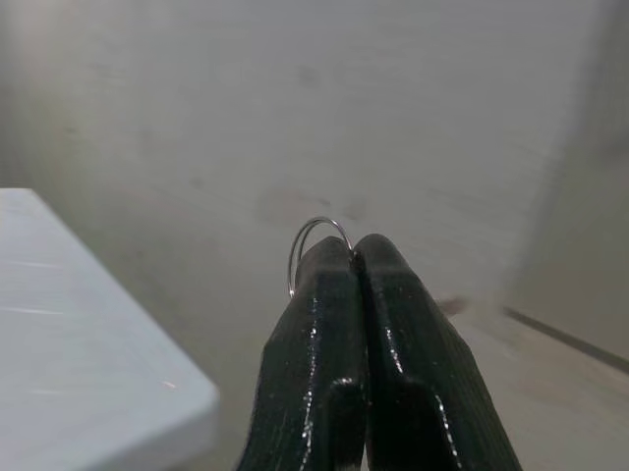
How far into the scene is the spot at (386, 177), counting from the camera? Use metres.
About 0.333 metres from the camera.

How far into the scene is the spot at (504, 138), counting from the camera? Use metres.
The spot at (504, 138) sits about 0.263 metres away.

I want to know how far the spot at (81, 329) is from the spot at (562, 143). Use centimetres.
43.3 centimetres

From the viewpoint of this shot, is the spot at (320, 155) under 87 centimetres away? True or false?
true

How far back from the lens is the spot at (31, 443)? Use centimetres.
Around 26.8 centimetres.

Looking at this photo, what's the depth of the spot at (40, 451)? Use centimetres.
It's roughly 26.3 centimetres from the lens.

